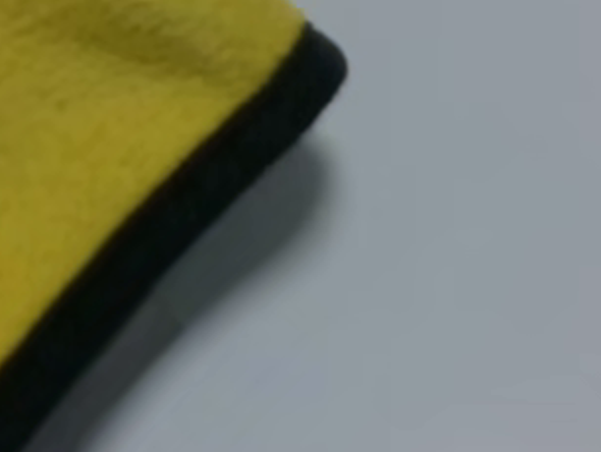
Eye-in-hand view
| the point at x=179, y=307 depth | 0.187 m |
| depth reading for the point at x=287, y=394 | 0.192 m |
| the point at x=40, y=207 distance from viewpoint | 0.165 m |
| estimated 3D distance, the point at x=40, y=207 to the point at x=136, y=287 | 0.018 m |
